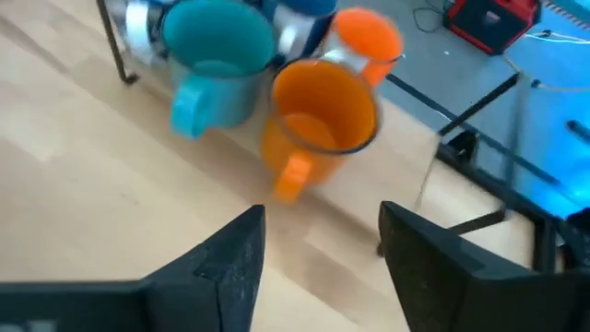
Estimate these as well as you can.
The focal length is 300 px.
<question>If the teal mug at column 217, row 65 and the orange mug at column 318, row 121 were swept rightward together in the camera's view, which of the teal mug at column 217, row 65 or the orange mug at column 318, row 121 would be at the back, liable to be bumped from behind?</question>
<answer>The teal mug</answer>
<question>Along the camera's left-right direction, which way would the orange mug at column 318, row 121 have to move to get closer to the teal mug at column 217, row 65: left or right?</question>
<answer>Left</answer>
